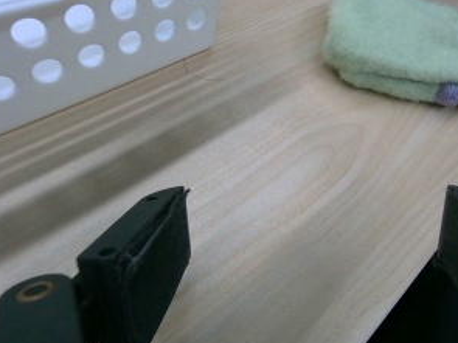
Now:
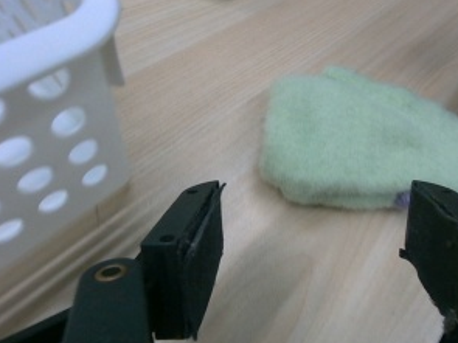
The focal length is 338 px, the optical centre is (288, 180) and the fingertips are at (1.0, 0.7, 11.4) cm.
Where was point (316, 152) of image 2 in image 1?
[374, 37]
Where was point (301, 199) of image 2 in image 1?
[357, 79]
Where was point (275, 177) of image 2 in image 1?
[338, 51]
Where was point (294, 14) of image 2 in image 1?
out of view
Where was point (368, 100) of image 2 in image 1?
[420, 7]
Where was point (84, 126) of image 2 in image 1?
out of view
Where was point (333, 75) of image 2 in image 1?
out of view
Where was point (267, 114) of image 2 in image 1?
[333, 3]
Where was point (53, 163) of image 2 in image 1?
out of view
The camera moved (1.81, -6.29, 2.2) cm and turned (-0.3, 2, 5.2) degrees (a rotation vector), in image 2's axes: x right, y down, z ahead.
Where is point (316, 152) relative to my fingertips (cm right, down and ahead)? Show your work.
Match in image 1: (374, 37)
Lens distortion: small
With the camera's turn undone = (374, 37) rotated by (0.3, -2, -5.2) degrees = (348, 29)
Shift in y = 29 − 152 = -123 px
Pixels from centre = 29 − 180 = -151 px
Depth = (focal length × move down − pixels from centre × move ahead) ÷ shift = (338 × (-6.29) − (-151) × 2.2) ÷ (-123) = (-2126.02 − (-332.2)) ÷ (-123) = -1793.82 ÷ (-123) = 14.6 cm
Right of the camera = (x − centre x) × depth ÷ focal length = (316 − 288) × 14.6 ÷ 338 = 1.2 cm
Down from the camera = (y − centre y) × depth ÷ focal length = (152 − 180) × 14.6 ÷ 338 = -1.2 cm
Offset = (right, down, depth) − fingertips = (1.2, -1.2, 14.6) − (1.0, 0.7, 11.4) = (0.2, -1.9, 3.2) cm
Would the fingertips close on that exact spot? no
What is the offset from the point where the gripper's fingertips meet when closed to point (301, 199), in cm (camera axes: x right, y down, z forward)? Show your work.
Match in image 1: (357, 79)
Lens distortion: small
With the camera's turn undone = (357, 79) rotated by (0.3, -2, -5.2) degrees = (335, 72)
Shift in y = 72 − 199 = -127 px
Pixels from centre = 72 − 180 = -108 px
Depth = (focal length × move down − pixels from centre × move ahead) ÷ shift = (338 × (-6.29) − (-108) × 2.2) ÷ (-127) = (-2126.02 − (-237.6)) ÷ (-127) = -1888.42 ÷ (-127) = 14.9 cm
Right of the camera = (x − centre x) × depth ÷ focal length = (301 − 288) × 14.9 ÷ 338 = 0.6 cm
Down from the camera = (y − centre y) × depth ÷ focal length = (199 − 180) × 14.9 ÷ 338 = 0.8 cm
Offset = (right, down, depth) − fingertips = (0.6, 0.8, 14.9) − (1.0, 0.7, 11.4) = (-0.4, 0.1, 3.5) cm
Would the fingertips close on that exact spot? no
